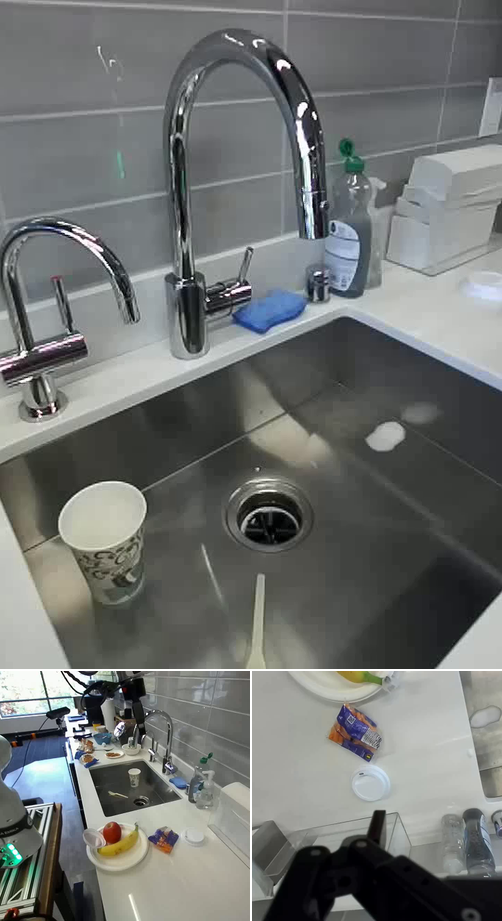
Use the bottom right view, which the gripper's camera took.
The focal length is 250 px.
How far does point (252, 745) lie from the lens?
0.605m

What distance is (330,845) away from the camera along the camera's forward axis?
654 millimetres

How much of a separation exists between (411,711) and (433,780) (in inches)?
6.07

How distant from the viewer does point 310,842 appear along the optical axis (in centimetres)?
71.9

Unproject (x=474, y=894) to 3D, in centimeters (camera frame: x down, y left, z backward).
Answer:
(3.4, -3.3, -8.4)

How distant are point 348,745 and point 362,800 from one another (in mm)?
153

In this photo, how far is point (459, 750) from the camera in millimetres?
492

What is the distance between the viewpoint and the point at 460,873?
19.54 inches

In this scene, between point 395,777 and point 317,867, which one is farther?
point 395,777

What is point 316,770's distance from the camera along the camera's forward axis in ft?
1.975

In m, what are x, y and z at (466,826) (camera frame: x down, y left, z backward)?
(0.066, -0.196, -0.544)

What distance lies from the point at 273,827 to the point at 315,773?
0.231 meters

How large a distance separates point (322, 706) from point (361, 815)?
26.7 cm

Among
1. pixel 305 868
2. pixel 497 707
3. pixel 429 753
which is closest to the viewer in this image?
pixel 305 868

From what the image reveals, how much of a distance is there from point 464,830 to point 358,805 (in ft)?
0.847

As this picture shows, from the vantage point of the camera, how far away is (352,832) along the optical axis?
66.6cm

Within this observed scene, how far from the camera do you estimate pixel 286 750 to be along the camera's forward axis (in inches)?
23.22

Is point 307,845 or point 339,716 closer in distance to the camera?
point 339,716

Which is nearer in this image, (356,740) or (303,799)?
(356,740)

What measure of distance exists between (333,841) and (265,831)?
18.6cm

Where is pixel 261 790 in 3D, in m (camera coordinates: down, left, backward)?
(-0.015, 0.287, -0.676)

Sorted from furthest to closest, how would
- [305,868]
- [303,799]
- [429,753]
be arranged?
[303,799] → [429,753] → [305,868]

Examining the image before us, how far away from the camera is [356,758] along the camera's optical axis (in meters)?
0.558
